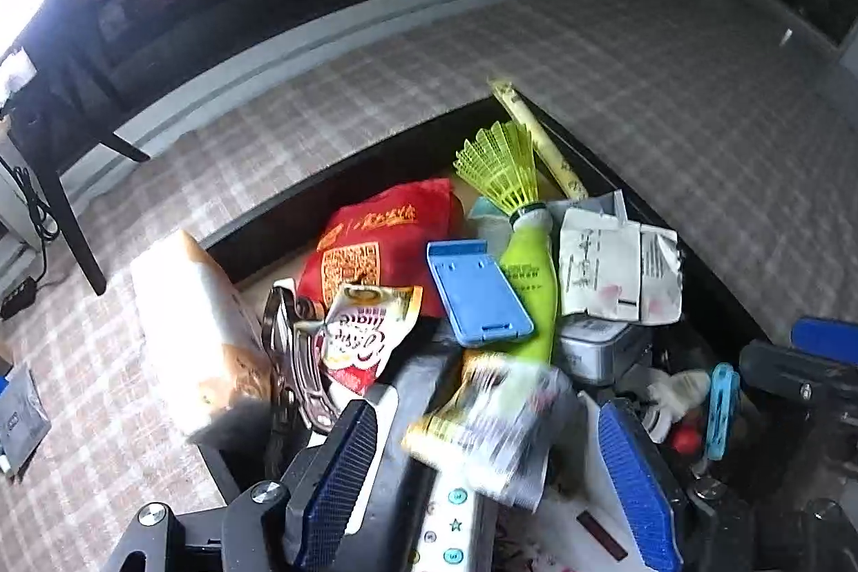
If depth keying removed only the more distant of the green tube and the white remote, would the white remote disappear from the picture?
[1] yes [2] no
[2]

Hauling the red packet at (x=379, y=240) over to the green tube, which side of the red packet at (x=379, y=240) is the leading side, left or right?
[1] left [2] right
[2]

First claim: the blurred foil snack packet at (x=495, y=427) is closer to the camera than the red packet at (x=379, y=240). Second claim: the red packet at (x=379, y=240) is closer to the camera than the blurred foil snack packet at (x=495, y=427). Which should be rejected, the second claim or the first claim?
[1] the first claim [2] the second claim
[2]

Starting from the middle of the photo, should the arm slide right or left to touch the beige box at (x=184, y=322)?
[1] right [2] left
[2]

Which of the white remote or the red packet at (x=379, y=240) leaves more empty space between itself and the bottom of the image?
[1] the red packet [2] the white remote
[1]

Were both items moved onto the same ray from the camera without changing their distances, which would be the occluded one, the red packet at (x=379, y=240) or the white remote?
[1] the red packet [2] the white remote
[1]

